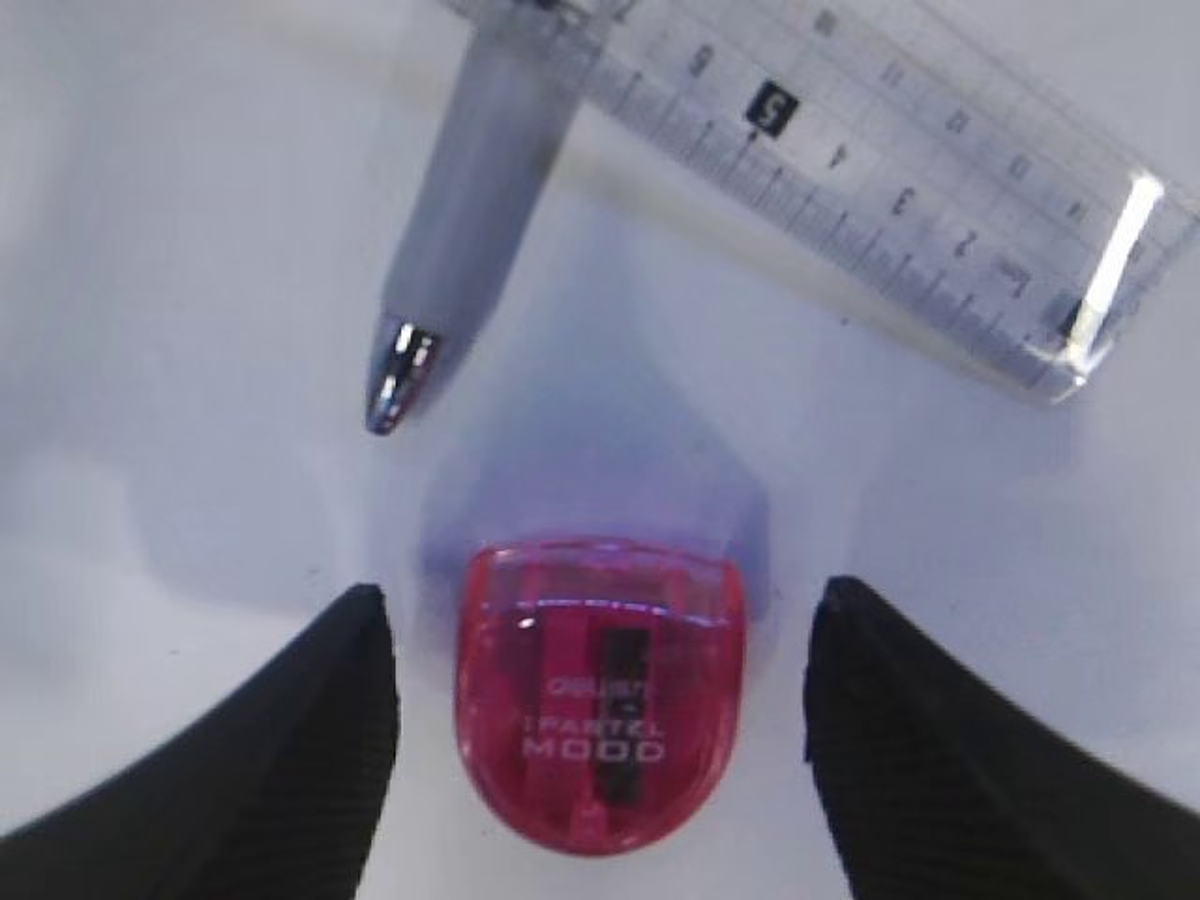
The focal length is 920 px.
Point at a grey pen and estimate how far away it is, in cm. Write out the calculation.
Pixel: (471, 207)
Edge pixels: (411, 217), (516, 253)
Apparent size = √((516 − 411)² + (253 − 217)²) = 111 px
True size ≈ 1.3 cm
Depth = focal length × true size / apparent size = 920 × 1.3 / 111 = 10.8 cm
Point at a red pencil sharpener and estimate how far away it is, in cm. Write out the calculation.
Pixel: (600, 689)
Edge pixels: (592, 856), (605, 539)
Apparent size = √((605 − 592)² + (856 − 539)²) = 317 px
True size ≈ 4.1 cm
Depth = focal length × true size / apparent size = 920 × 4.1 / 317 = 11.9 cm
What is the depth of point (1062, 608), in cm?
13.1
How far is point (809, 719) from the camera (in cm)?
11.7
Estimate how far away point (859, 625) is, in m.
0.101
